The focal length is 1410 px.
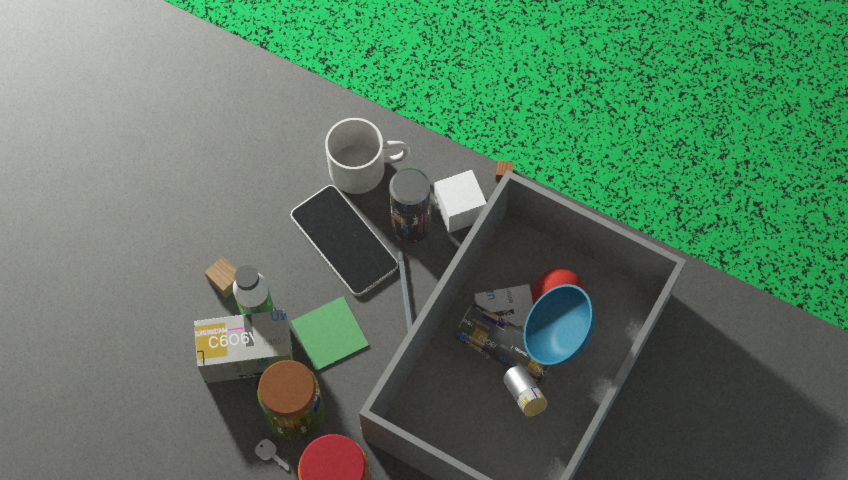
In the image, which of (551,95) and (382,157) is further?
(551,95)

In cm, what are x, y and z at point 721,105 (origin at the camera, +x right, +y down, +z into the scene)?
(63.7, -28.8, 301.5)

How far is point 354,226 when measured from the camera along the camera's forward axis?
6.363 ft

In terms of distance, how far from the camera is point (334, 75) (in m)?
3.048

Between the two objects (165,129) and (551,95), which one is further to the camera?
(551,95)

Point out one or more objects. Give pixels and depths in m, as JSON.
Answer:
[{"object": "jar", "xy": [291, 400], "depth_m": 1.729}]

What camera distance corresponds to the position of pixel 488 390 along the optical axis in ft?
6.076

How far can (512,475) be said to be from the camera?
1807 mm

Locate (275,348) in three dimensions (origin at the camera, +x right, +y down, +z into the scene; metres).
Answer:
(-0.190, 0.139, 1.805)

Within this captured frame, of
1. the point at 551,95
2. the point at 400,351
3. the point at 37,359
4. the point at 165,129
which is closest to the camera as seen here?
the point at 400,351

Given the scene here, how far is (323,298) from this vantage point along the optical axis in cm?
190.7

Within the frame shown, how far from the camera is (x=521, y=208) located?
1906 mm

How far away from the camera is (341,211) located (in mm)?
1949

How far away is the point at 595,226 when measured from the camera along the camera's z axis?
1832mm

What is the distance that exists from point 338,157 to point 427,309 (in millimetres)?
321

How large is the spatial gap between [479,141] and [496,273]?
1096 millimetres

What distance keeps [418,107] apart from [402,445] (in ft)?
4.532

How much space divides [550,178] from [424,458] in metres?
1.299
